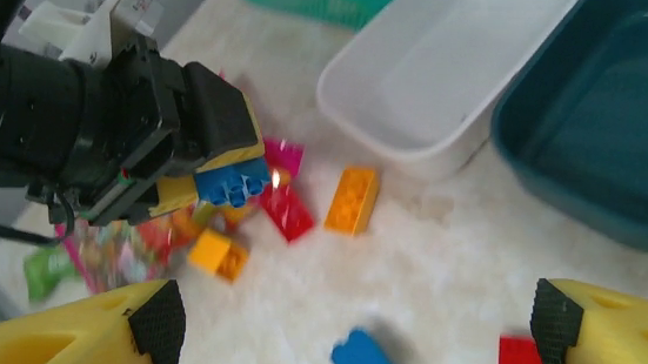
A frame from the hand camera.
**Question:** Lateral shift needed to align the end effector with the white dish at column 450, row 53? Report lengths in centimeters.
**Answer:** Right: 10.1 centimetres

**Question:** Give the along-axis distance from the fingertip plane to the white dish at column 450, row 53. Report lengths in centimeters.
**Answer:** 40.8 centimetres

